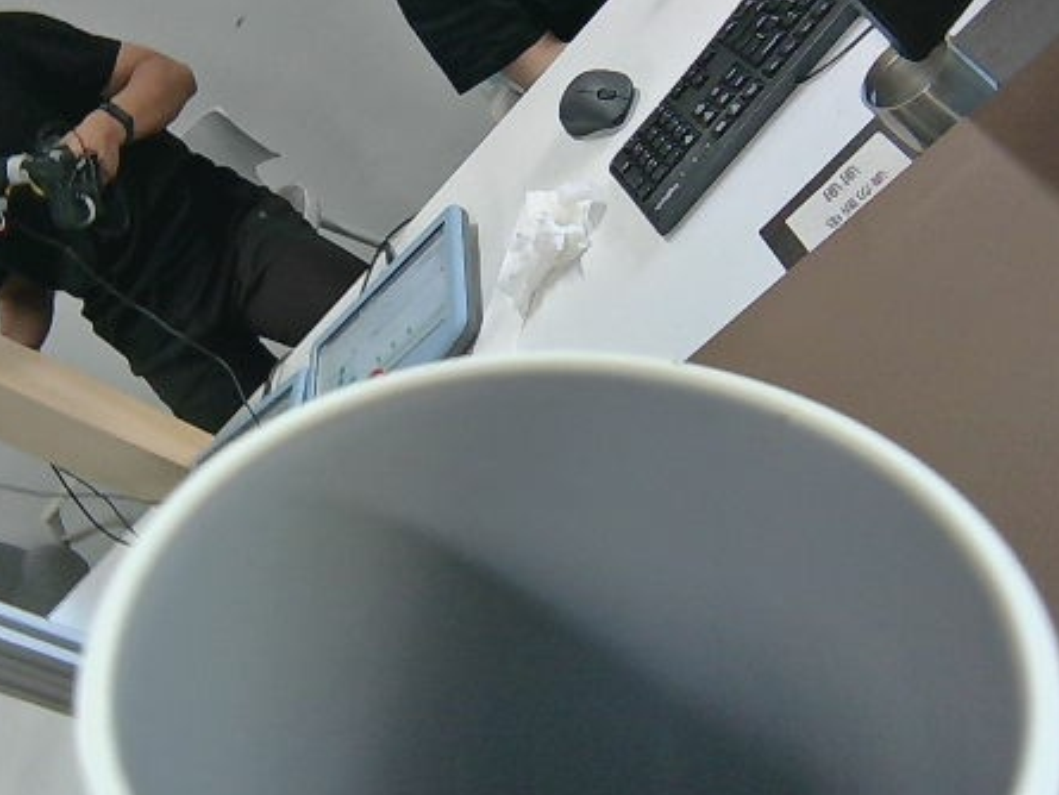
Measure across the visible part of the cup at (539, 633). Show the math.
Real size ≈ 8.2 cm
Endpoints: (91, 633), (1055, 633)
Apparent size = 1055 − 91 = 964 px
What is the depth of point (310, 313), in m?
1.675
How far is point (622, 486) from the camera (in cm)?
13.7
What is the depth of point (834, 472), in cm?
11.6
